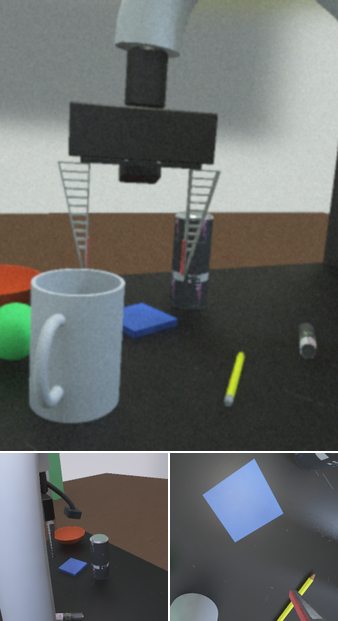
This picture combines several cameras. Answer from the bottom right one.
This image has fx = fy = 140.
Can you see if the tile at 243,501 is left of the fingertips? no
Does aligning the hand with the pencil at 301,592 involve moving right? yes
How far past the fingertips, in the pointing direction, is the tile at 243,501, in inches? Looks like 2.9 in.
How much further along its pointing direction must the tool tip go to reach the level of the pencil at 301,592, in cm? Something like 7.7 cm.
